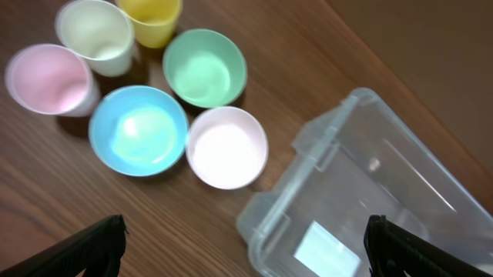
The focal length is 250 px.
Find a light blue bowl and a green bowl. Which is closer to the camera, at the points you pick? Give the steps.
Light blue bowl: at (139, 122), depth ≈ 36.6 cm
Green bowl: at (204, 64), depth ≈ 41.0 cm
Depths: 36.6 < 41.0
Closer: light blue bowl
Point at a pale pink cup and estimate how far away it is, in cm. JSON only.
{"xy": [51, 87], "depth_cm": 32.3}
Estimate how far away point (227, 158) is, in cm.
40.0
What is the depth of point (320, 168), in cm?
45.1
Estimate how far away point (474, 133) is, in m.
0.542
